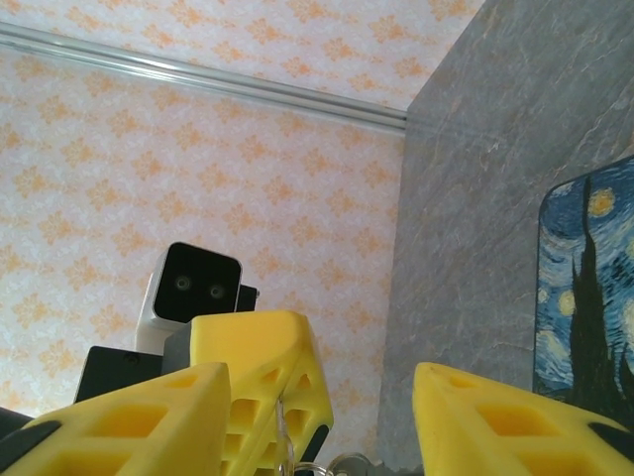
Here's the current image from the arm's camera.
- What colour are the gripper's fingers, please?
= The gripper's fingers are yellow with some black parts.
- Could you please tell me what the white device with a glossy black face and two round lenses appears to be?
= It appears to be a camera with two lenses.
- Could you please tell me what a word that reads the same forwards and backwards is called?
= Such a word is called a palindrome.
- The spot located at (283,436) or the surface at (572,137): which one is farther away from the camera?
= surface at (572,137)
- Say which is more distant from the camera: the surface at (306,373) or the surface at (108,343).
= surface at (108,343)
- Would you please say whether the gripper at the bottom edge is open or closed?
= It is open.
